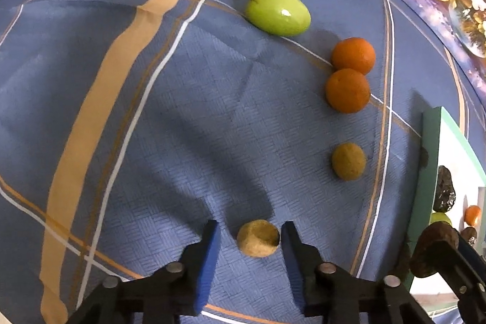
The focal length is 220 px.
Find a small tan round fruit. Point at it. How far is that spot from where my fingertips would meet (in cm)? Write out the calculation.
Where the fingertips would meet: at (247, 224), depth: about 13.1 cm
Small tan round fruit: at (258, 237), depth: about 11.5 cm
Forward = object depth - fingertip depth = 11.5 - 13.1 = -1.6 cm
Right of the fingertips: about 0.6 cm
Down from the fingertips: about 0.3 cm
Distance = sqrt(forward^2 + right^2 + down^2) = sqrt((-1.6)^2 + 0.6^2 + 0.3^2) = 1.7 cm
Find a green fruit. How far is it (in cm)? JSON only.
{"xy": [278, 11], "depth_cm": 12.3}
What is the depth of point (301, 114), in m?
0.149
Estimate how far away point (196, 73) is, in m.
0.132
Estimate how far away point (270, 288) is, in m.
0.132
